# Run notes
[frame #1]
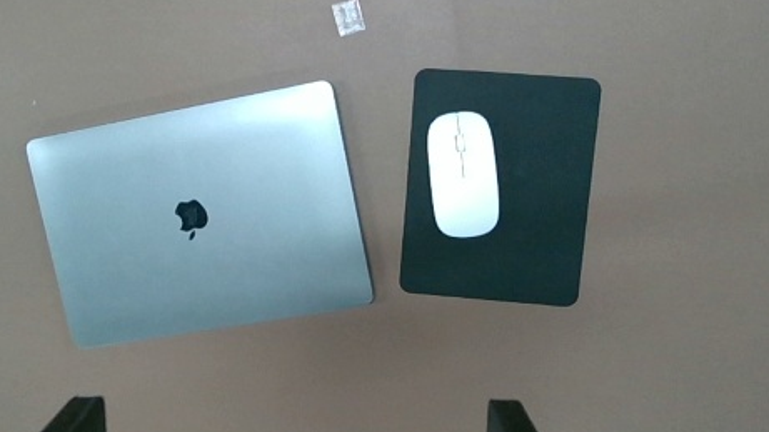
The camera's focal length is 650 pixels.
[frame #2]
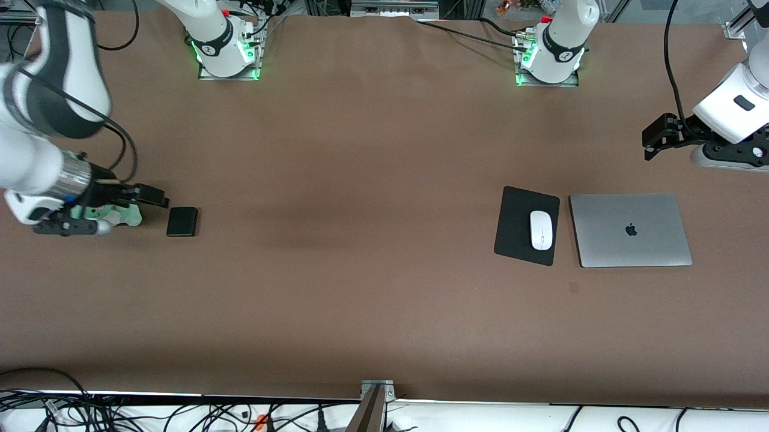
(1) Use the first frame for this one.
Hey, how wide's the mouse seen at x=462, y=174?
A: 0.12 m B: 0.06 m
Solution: B
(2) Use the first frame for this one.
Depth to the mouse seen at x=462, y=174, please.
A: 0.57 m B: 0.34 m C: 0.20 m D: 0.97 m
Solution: A
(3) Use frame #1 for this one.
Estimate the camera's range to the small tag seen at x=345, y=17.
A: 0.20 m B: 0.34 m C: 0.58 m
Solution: C
